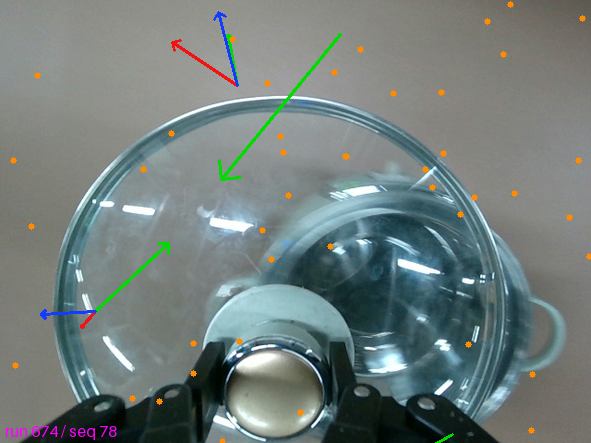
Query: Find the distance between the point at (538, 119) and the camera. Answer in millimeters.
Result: 387mm
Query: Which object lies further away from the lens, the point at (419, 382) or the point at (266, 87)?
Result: The point at (266, 87)
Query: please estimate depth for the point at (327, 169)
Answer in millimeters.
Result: 376mm
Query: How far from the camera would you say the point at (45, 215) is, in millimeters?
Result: 423mm
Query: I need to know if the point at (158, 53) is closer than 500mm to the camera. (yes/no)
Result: Yes
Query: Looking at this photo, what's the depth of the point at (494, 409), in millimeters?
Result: 208mm
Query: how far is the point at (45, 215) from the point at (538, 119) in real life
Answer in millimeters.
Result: 574mm
